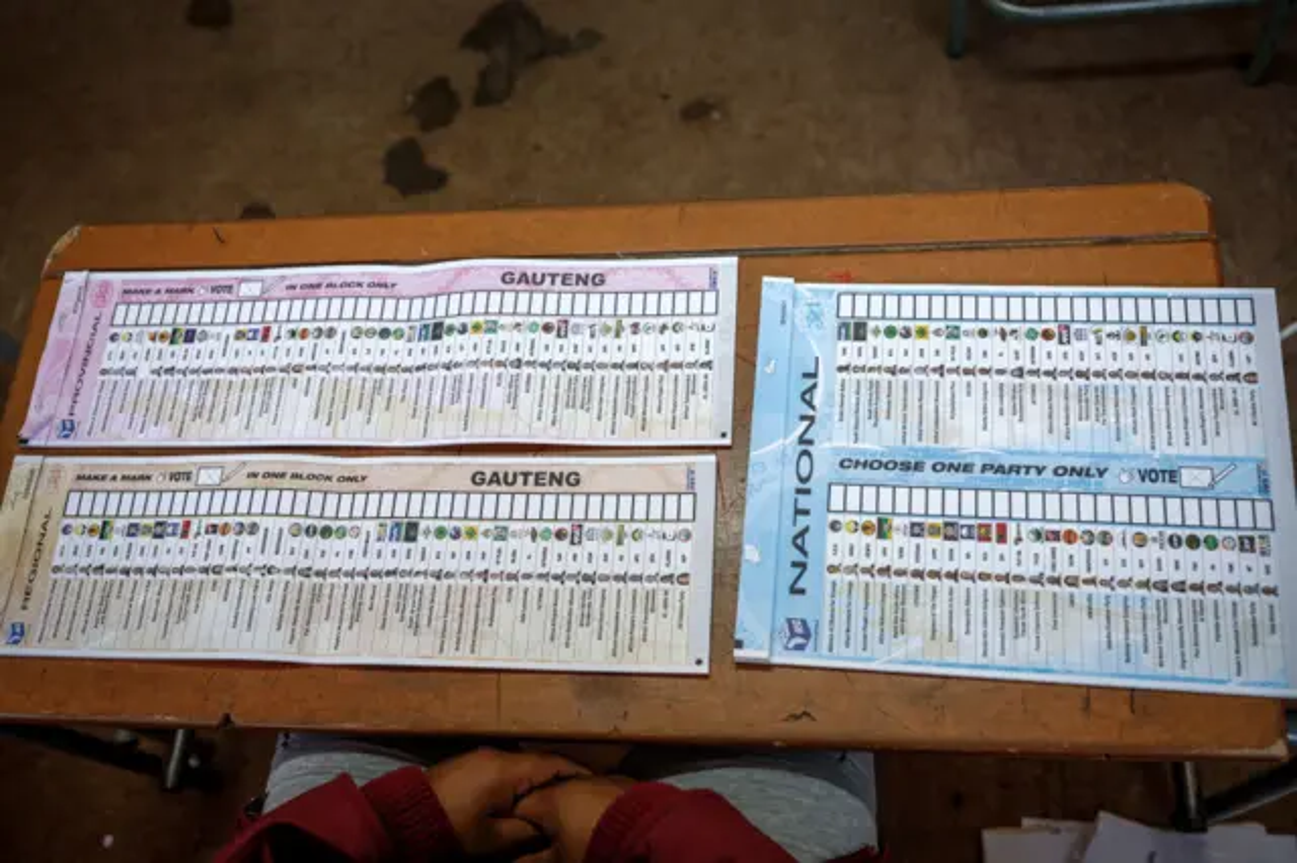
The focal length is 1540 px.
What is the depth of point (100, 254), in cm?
130.8
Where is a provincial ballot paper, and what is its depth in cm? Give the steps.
Pixel: (394, 355)
Edges: (41, 361), (728, 349)
Size in the image = √((728 - 41)² + (361 - 349)²) = 687 px
True size ≈ 55.0 cm
Depth = focal length × true size / size in the image = 1540 × 55.0 / 687 = 123.3 cm
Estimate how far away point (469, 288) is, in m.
1.245
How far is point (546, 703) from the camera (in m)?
1.123
